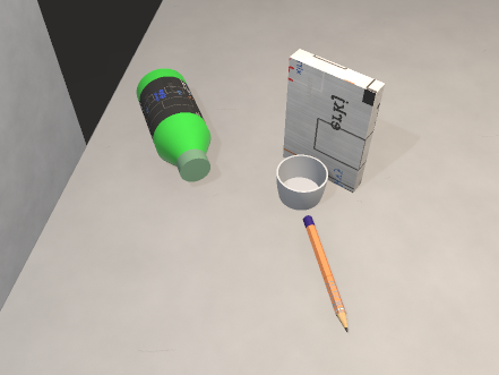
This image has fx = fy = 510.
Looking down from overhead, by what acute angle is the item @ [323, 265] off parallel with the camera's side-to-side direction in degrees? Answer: 79 deg
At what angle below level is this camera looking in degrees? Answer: 48 deg
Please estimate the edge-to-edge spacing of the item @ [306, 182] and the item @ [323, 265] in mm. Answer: 11 millimeters
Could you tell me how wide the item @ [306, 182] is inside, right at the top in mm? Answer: 45 millimeters
